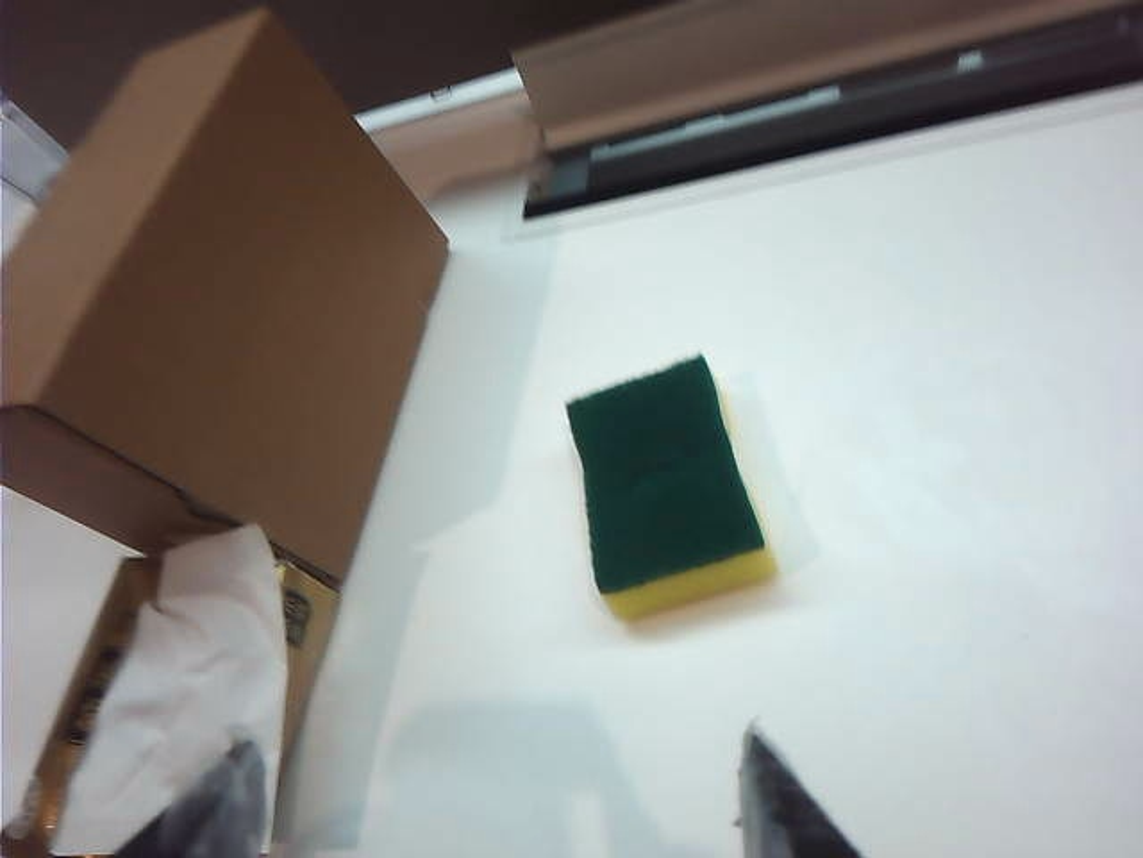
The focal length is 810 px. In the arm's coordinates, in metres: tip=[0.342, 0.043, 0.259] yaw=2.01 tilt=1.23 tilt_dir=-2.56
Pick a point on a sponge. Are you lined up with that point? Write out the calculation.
Sponge: pixel (665, 479)
Going straight down, the gripper lands: below the picture
Error right in the picture ≈ -0.032 m
Error up in the picture ≈ 0.163 m
Picture right, in the arm's axes = (cos(yaw), sin(yaw)) = (cos(2.01), sin(2.01)) = (-0.425, 0.905)
Picture up, in the arm's axes = (-sin(yaw), cos(yaw)) = (-0.905, -0.425)
Move = error right × picture right + error up × picture up = -0.032 × (-0.425, 0.905) + 0.163 × (-0.905, -0.425) = (-0.134, -0.098) m
New position = tip + move = (0.342, 0.043) + (-0.134, -0.098) = (0.208, -0.055) m
Distance to move = √((-0.134)² + (-0.098)²) = 0.166 m
Lined up (within 0.02 m)? 0.166 ≥ 0.02, so no
